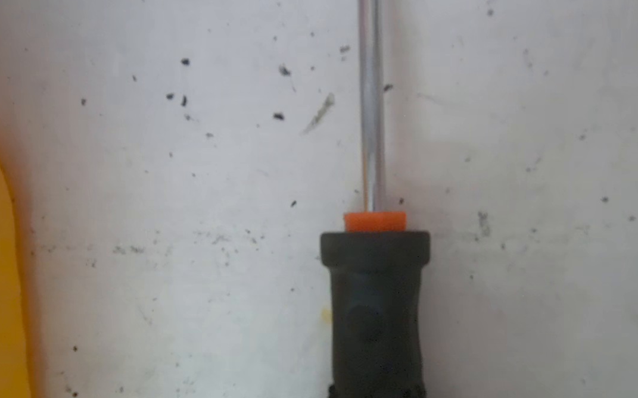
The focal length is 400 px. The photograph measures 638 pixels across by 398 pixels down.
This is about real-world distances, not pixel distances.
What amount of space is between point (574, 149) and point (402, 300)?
0.174 feet

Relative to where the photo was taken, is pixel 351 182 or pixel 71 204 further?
pixel 71 204

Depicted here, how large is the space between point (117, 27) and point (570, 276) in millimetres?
139

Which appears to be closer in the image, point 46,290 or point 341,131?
point 341,131

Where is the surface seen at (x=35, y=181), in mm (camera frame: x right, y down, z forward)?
(-85, -4, 140)

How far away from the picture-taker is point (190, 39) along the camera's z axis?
121 mm

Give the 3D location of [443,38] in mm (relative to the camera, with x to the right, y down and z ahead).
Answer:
(31, -36, 97)

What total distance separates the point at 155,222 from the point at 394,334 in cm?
7.9

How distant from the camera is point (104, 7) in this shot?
0.426 ft

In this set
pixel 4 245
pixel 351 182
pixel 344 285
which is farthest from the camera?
pixel 4 245

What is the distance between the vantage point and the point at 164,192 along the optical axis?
0.125m

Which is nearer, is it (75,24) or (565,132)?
(565,132)

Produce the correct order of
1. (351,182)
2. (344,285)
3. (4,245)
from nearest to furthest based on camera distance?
(344,285) < (351,182) < (4,245)

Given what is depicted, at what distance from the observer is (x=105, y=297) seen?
13.2 cm

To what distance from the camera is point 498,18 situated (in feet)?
0.304

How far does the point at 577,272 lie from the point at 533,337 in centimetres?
1.9

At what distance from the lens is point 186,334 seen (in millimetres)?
123

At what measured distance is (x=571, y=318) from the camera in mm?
87

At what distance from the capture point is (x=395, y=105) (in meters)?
0.101

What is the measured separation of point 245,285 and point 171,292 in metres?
0.024

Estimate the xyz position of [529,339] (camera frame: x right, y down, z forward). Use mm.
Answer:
(53, 33, 91)

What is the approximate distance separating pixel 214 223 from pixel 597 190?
0.100 meters

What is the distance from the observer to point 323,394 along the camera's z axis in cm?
10.9
